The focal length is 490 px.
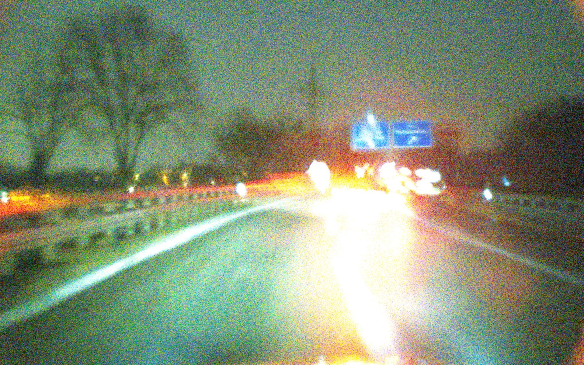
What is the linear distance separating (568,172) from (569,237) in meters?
14.0

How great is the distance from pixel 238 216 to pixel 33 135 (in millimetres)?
13063

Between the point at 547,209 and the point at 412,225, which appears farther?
the point at 547,209

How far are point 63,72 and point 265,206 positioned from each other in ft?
39.1

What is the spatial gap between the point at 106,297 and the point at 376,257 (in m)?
5.35

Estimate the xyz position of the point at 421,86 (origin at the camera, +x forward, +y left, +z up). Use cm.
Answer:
(5886, -1498, 1061)

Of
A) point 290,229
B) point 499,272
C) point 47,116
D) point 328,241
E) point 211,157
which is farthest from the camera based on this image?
point 211,157

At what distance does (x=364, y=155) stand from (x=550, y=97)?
109 feet

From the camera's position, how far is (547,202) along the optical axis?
17.5 meters

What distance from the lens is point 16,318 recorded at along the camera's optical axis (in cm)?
531

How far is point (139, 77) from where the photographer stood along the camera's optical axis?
23302mm

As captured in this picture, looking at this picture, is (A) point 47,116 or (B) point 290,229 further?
(A) point 47,116

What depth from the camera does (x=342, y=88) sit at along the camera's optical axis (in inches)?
2389

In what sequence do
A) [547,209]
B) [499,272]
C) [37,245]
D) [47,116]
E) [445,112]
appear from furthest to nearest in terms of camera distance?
[445,112], [47,116], [547,209], [499,272], [37,245]

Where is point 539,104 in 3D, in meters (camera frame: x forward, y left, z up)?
(28.25, -13.96, 4.09)

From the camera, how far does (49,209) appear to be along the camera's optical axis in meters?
8.31

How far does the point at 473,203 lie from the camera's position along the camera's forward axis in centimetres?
2895

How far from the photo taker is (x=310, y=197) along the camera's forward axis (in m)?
62.0

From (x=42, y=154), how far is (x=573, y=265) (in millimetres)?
25319

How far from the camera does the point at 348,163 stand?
61166 mm

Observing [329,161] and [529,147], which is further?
[329,161]

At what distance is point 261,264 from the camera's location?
8876 millimetres

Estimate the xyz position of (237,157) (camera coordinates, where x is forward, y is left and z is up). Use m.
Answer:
(40.19, 4.87, 1.73)
